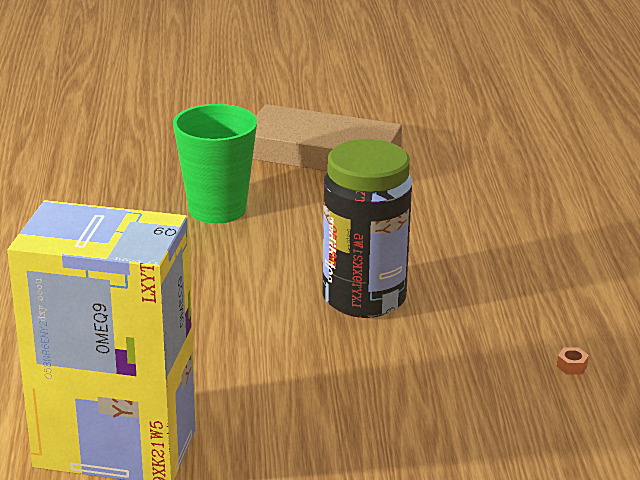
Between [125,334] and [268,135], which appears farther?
[268,135]

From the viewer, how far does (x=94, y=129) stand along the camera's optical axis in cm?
135.0

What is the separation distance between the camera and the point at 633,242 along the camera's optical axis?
1.180 metres

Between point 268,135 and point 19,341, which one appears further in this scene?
point 268,135

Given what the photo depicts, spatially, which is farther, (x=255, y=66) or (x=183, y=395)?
(x=255, y=66)

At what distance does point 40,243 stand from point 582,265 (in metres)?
0.482

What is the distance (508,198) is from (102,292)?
500 millimetres

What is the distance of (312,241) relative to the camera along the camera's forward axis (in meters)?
1.175

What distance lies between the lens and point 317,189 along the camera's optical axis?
1252 millimetres

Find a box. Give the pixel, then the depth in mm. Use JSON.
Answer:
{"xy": [312, 135], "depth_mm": 1290}

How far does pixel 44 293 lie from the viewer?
0.850 metres

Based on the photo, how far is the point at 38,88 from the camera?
1.428 m

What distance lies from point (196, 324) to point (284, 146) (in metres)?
0.267

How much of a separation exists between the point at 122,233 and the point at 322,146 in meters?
0.440

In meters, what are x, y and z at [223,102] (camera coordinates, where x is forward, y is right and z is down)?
(1.405, -0.095, -0.135)

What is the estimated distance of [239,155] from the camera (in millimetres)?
1165

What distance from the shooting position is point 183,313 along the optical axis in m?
0.891

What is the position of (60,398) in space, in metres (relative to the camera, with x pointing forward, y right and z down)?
(0.889, -0.161, 0.098)
